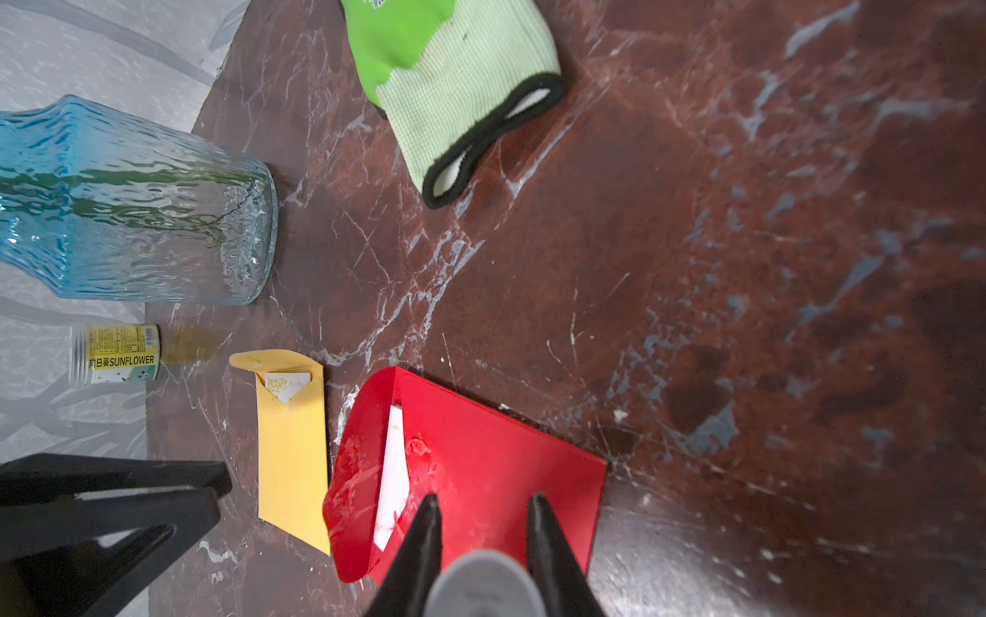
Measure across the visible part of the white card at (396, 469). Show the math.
Actual size ~ 6.2 cm
Edge pixels: (387, 544), (403, 424)
Size in the image = sqrt((403 - 387)**2 + (544 - 424)**2) = 121 px
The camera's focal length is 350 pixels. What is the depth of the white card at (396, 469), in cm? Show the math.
Depth = focal length * actual size / size in the image = 350 * 6.2 / 121 = 17.9 cm
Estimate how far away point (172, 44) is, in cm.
39.3
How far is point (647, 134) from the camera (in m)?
0.11
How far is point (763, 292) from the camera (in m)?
0.10
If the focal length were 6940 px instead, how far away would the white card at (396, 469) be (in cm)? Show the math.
Depth = focal length * actual size / size in the image = 6940 * 6.2 / 121 = 355.6 cm
